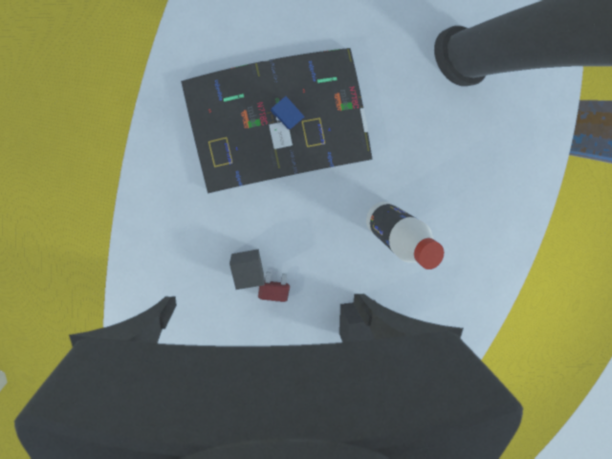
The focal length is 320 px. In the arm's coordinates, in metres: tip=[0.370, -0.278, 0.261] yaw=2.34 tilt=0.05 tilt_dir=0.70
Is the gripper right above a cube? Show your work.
Cube: pixel (247, 269)
Spot straight below the gripper: (260, 191)
Offset right in the picture ~ -0.018 m
Offset up in the picture ~ -0.092 m
Picture right, in the arm's axes = (cos(yaw), sin(yaw)) = (cos(2.34), sin(2.34)) = (-0.696, 0.718)
Picture up, in the arm's axes = (-sin(yaw), cos(yaw)) = (-0.718, -0.696)
Move = offset right * picture right + offset up * picture up = -0.018 * (-0.696, 0.718) + (-0.092) * (-0.718, -0.696) = (0.079, 0.051) m
New position = tip + move = (0.370, -0.278) + (0.079, 0.051) = (0.449, -0.227) m
Length of the move = sqrt(0.079**2 + 0.051**2) = 0.094 m
Lined up (within 0.02 m)? 0.094 >= 0.02, so no
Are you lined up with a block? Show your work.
Block: pixel (287, 113)
Spot straight below the gripper: (260, 191)
Offset right in the picture ~ 0.031 m
Offset up in the picture ~ 0.097 m
Picture right, in the arm's axes = (cos(yaw), sin(yaw)) = (cos(2.34), sin(2.34)) = (-0.696, 0.718)
Picture up, in the arm's axes = (-sin(yaw), cos(yaw)) = (-0.718, -0.696)
Move = offset right * picture right + offset up * picture up = 0.031 * (-0.696, 0.718) + 0.097 * (-0.718, -0.696) = (-0.091, -0.045) m
New position = tip + move = (0.370, -0.278) + (-0.091, -0.045) = (0.279, -0.323) m
Length of the move = sqrt((-0.091)**2 + (-0.045)**2) = 0.102 m
Lined up (within 0.02 m)? 0.102 >= 0.02, so no
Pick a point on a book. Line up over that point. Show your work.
Book: pixel (259, 137)
Spot straight below the gripper: (260, 191)
Offset right in the picture ~ 0.000 m
Offset up in the picture ~ 0.069 m
Picture right, in the arm's axes = (cos(yaw), sin(yaw)) = (cos(2.34), sin(2.34)) = (-0.696, 0.718)
Picture up, in the arm's axes = (-sin(yaw), cos(yaw)) = (-0.718, -0.696)
Move = offset right * picture right + offset up * picture up = 0.000 * (-0.696, 0.718) + 0.069 * (-0.718, -0.696) = (-0.050, -0.048) m
New position = tip + move = (0.370, -0.278) + (-0.050, -0.048) = (0.320, -0.326) m
Length of the move = sqrt((-0.050)**2 + (-0.048)**2) = 0.069 m
Lined up already (within 0.02 m)? 0.069 >= 0.02, so no
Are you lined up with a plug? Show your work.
Plug: pixel (274, 289)
Spot straight below the gripper: (260, 191)
Offset right in the picture ~ 0.018 m
Offset up in the picture ~ -0.133 m
Picture right, in the arm's axes = (cos(yaw), sin(yaw)) = (cos(2.34), sin(2.34)) = (-0.696, 0.718)
Picture up, in the arm's axes = (-sin(yaw), cos(yaw)) = (-0.718, -0.696)
Move = offset right * picture right + offset up * picture up = 0.018 * (-0.696, 0.718) + (-0.133) * (-0.718, -0.696) = (0.083, 0.105) m
New position = tip + move = (0.370, -0.278) + (0.083, 0.105) = (0.453, -0.173) m
Length of the move = sqrt(0.083**2 + 0.105**2) = 0.134 m
Lined up (within 0.02 m)? 0.134 >= 0.02, so no
